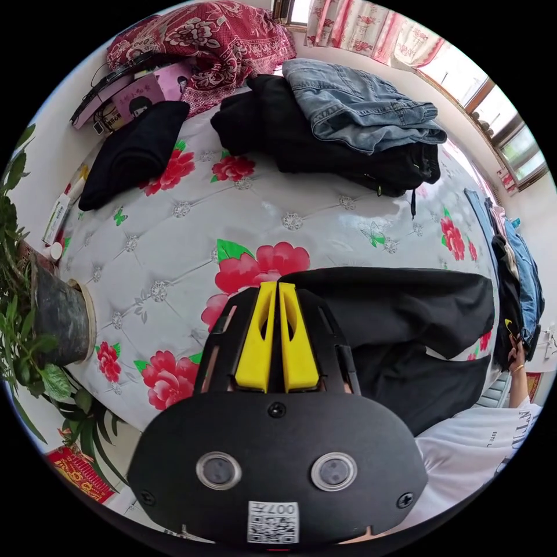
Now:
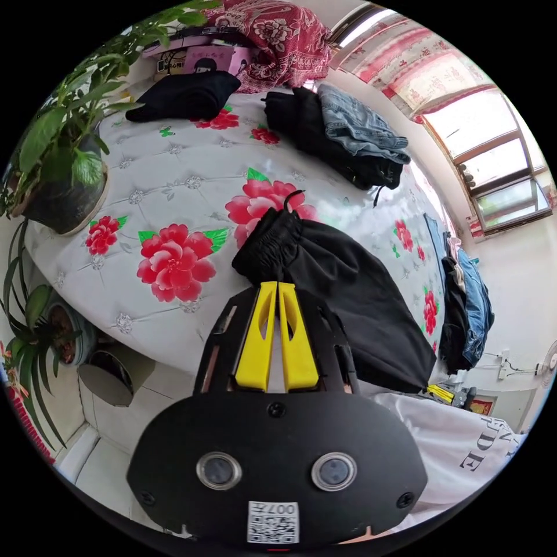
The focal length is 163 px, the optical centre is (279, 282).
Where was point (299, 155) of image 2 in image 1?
[288, 179]
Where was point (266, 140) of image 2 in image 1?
[234, 176]
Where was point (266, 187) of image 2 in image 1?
[247, 266]
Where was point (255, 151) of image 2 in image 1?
[221, 205]
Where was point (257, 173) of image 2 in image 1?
[230, 246]
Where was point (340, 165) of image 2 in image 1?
[354, 175]
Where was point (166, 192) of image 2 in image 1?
[138, 312]
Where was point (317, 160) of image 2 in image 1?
[317, 175]
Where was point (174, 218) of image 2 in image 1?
[157, 344]
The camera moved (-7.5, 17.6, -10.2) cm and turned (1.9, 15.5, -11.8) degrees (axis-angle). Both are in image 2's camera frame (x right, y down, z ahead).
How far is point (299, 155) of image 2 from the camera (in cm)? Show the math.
In image 1: (288, 179)
Lens distortion: too large to triangulate
Estimated depth ≈ 37.9 cm
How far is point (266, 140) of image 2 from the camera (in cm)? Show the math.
In image 1: (234, 176)
Lens distortion: too large to triangulate
Estimated depth ≈ 34.7 cm
